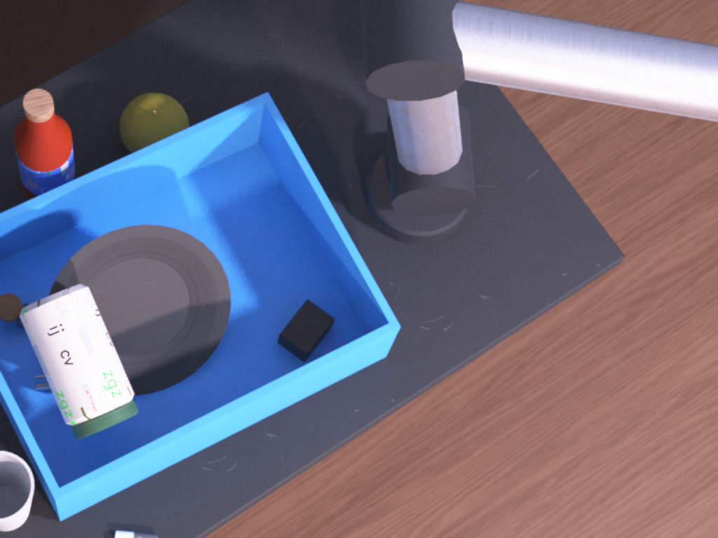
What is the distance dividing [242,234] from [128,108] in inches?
7.50

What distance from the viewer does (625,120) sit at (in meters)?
3.115

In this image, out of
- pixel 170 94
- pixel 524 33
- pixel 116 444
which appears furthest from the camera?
pixel 170 94

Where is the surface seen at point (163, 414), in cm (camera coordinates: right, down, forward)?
(-21.3, 15.9, 195.2)

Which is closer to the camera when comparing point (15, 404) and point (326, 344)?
point (15, 404)

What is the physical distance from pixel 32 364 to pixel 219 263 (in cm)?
23.6

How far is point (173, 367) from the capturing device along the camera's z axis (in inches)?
76.94

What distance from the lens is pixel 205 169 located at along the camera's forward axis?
6.714ft

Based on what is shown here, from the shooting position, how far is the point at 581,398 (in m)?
2.947

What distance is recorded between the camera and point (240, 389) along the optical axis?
1971 millimetres

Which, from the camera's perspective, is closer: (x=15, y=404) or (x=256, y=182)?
(x=15, y=404)

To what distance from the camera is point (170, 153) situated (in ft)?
6.396

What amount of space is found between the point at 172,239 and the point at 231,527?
1023 mm

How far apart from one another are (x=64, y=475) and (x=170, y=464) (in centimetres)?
11.3

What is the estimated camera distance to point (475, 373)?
2.940 m

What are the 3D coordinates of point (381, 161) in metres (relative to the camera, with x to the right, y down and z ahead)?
(0.026, -0.123, 2.040)

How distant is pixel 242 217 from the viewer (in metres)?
2.033

